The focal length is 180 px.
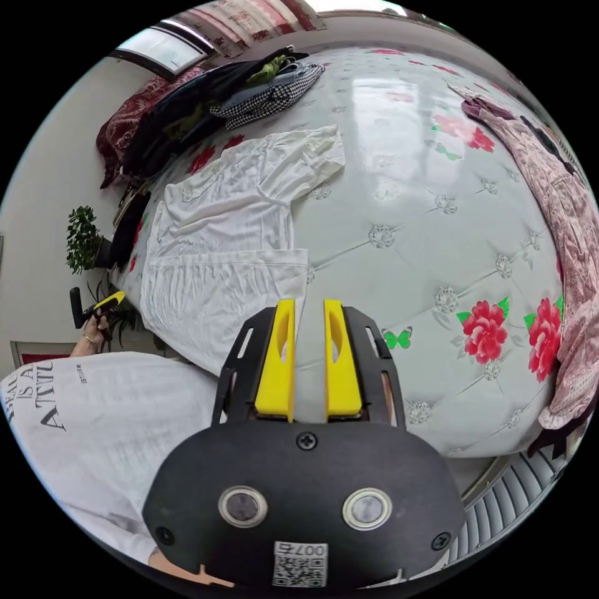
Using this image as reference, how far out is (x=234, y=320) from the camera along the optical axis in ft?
0.896

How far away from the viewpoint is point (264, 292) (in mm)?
257

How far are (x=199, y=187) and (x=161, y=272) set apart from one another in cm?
26.3

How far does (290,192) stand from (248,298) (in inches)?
7.42

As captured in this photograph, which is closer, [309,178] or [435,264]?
[435,264]

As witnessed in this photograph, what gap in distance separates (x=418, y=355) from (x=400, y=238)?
14.7 centimetres

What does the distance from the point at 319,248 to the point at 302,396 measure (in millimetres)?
202

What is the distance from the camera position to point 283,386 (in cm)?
6.7

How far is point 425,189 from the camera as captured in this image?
178mm

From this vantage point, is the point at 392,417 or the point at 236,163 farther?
the point at 236,163

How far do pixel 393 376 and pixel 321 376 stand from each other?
6.21 inches

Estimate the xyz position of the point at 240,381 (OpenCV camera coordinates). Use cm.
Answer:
(-2.5, 3.2, 6.8)

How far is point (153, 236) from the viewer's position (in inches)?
18.49

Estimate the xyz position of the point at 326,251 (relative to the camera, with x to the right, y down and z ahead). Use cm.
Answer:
(3.4, -7.4, 22.7)

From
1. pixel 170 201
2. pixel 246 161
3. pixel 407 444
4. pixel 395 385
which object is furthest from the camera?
pixel 170 201

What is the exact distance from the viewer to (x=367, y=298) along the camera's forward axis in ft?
0.668

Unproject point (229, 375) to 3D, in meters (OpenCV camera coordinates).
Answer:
(-0.031, 0.031, 0.071)

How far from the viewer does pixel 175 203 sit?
1.381 ft

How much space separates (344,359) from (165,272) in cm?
50.8

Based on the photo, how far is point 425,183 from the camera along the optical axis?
0.178 meters

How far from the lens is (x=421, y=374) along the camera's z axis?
0.171m

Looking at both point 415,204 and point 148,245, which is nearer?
point 415,204

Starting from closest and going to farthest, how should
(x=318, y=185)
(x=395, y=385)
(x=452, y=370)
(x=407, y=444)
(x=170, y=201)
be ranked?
1. (x=407, y=444)
2. (x=395, y=385)
3. (x=452, y=370)
4. (x=318, y=185)
5. (x=170, y=201)
